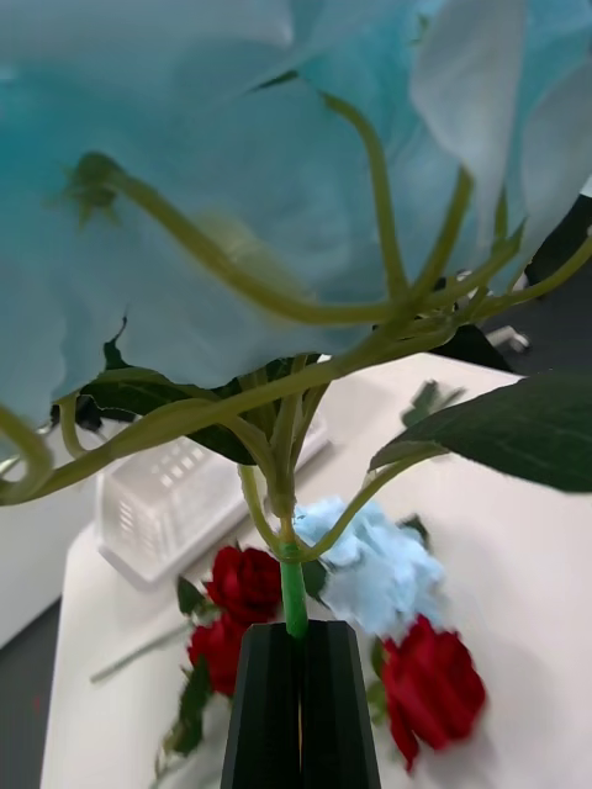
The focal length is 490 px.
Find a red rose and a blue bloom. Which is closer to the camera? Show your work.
Red rose: pixel (434, 688), depth ≈ 30.8 cm
Blue bloom: pixel (375, 573), depth ≈ 37.5 cm
Comparison: 30.8 < 37.5
Answer: red rose
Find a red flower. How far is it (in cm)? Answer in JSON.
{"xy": [221, 645], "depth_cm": 45.1}
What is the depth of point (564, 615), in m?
0.351
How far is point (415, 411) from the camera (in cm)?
64.0
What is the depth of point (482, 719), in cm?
33.2
